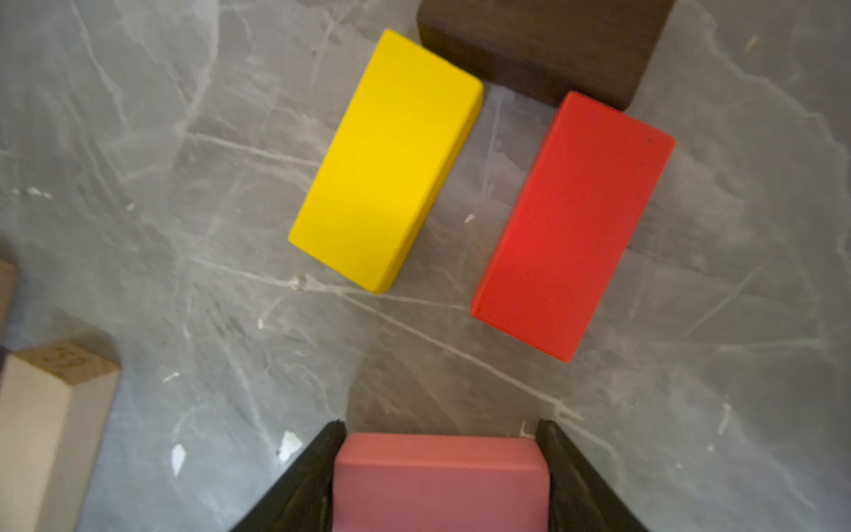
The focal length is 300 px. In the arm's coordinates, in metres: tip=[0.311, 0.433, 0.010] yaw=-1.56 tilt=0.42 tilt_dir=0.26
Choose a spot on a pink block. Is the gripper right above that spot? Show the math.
Pink block: pixel (439, 484)
Where the gripper would land: (435, 438)
Error right in the image ≈ 0.003 m
Error up in the image ≈ 0.003 m
Image right, in the arm's axes = (cos(yaw), sin(yaw)) = (cos(-1.56), sin(-1.56)) = (0.011, -1.000)
Image up, in the arm's axes = (-sin(yaw), cos(yaw)) = (1.000, 0.011)
Move = error right × image right + error up × image up = 0.003 × (0.011, -1.000) + 0.003 × (1.000, 0.011) = (0.003, -0.003) m
New position = tip + move = (0.311, 0.433) + (0.003, -0.003) = (0.314, 0.430) m
Distance to move = √(0.003² + (-0.003)²) = 0.004 m
Lined up (within 0.02 m)? 0.004 < 0.02, so yes
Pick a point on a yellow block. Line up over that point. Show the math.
Yellow block: pixel (386, 160)
Where the gripper would land: (435, 438)
Error right in the image ≈ -0.010 m
Error up in the image ≈ 0.075 m
Image right, in the arm's axes = (cos(yaw), sin(yaw)) = (cos(-1.56), sin(-1.56)) = (0.011, -1.000)
Image up, in the arm's axes = (-sin(yaw), cos(yaw)) = (1.000, 0.011)
Move = error right × image right + error up × image up = -0.010 × (0.011, -1.000) + 0.075 × (1.000, 0.011) = (0.075, 0.011) m
New position = tip + move = (0.311, 0.433) + (0.075, 0.011) = (0.386, 0.444) m
Distance to move = √(0.075² + 0.011²) = 0.076 m
Lined up before the move (within 0.02 m)? 0.076 ≥ 0.02, so no
